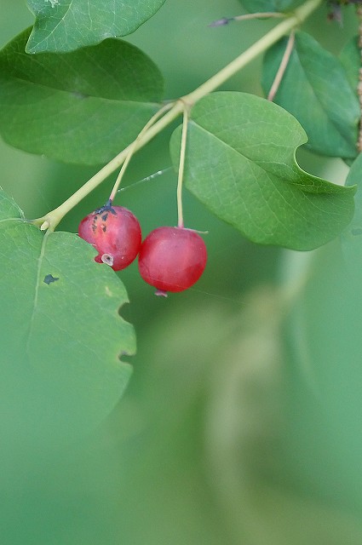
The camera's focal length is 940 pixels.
> Depth estimate for the ripe red fruit at pixel (x=172, y=259), please. (Unit: meters) Number only.
0.109
> Can you tell how far the berry with dark spot at pixel (x=112, y=235) is from the camera in meters? Number only.
0.109
> In three-dimensional space, how far apart are the pair of red berry at pixel (x=153, y=253) and the berry with dark spot at pixel (x=112, y=235) in meters? Number only.
0.005
> Estimate depth: the berry stem at pixel (x=182, y=165). (Unit: meters) Number only.
0.115
> Not the pixel distance, the real one: how far is the ripe red fruit at pixel (x=172, y=259) from the green leaf at pixel (x=259, y=174) in meters? Number only.
0.015
